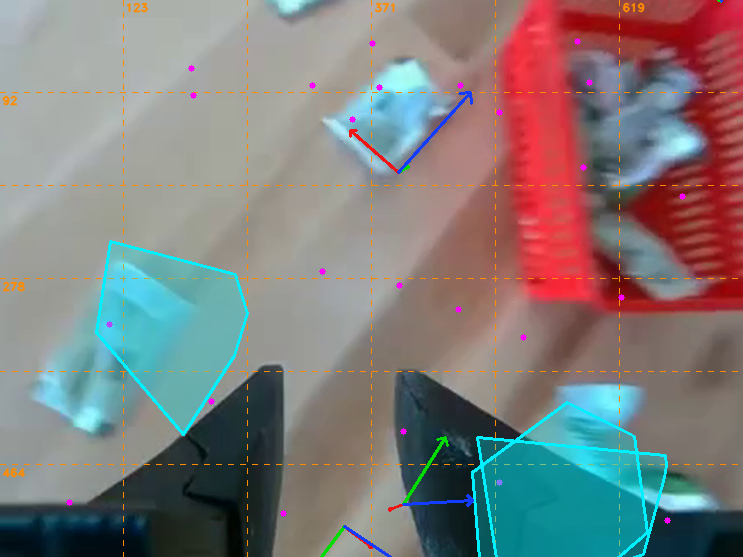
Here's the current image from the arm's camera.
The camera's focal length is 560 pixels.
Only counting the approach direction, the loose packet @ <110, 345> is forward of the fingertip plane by 4 in.
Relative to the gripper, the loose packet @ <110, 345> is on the left.
